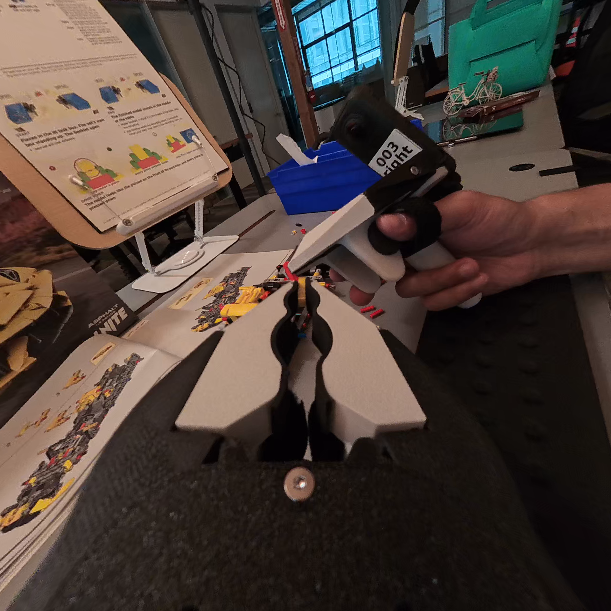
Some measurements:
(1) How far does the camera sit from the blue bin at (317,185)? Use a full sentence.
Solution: The estimated depth of the blue bin at (317,185) from the camera is 53.3 cm.
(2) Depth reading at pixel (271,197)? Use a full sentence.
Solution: Pixel (271,197) lies at roughly 83.3 cm from the camera.
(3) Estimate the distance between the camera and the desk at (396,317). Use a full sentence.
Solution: The desk at (396,317) lies at roughly 26.7 cm from the camera.
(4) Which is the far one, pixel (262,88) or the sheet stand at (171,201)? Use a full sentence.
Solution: Out of pixel (262,88) and the sheet stand at (171,201), the one further from the camera is pixel (262,88).
